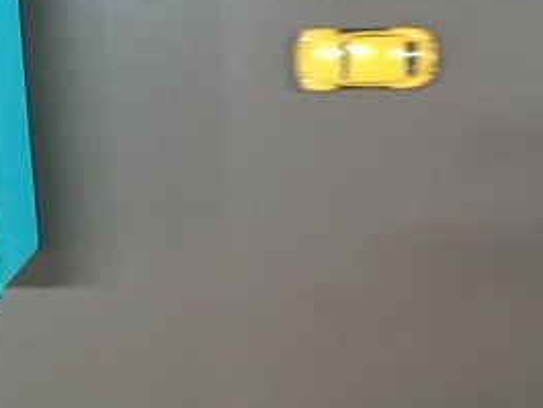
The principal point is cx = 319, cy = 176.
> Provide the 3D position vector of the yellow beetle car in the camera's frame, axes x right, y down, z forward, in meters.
(0.011, -0.092, 0.609)
